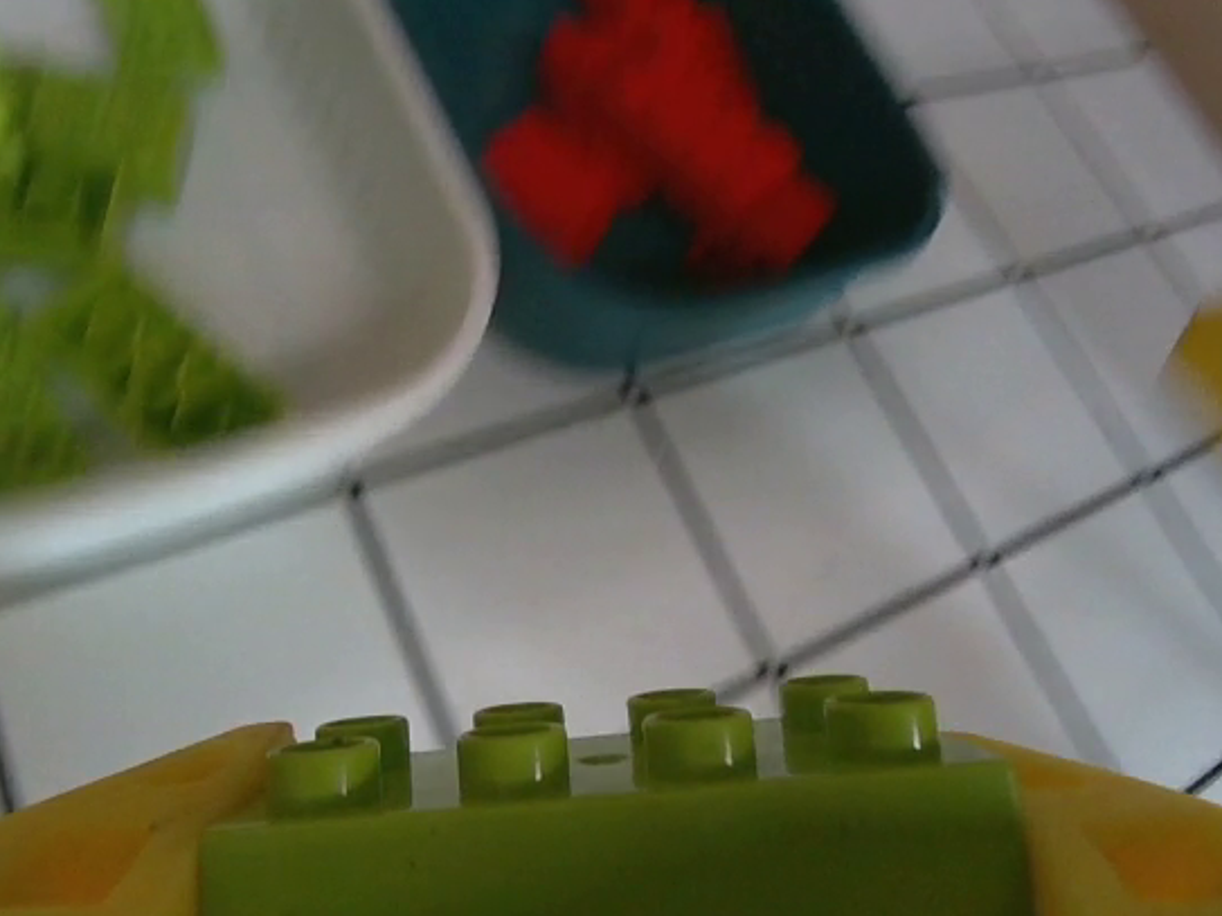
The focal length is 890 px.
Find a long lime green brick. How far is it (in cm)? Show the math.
Position in the image: (831, 845)
Edges: (205, 833), (1022, 833)
Span in pixels = 1022 - 205 = 817 px
Real span ~ 6.3 cm
Distance = focal length * real span / span in pixels = 890 * 6.3 / 817 = 6.9 cm
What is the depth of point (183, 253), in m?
0.27
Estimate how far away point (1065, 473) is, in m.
0.35
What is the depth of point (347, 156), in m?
0.28
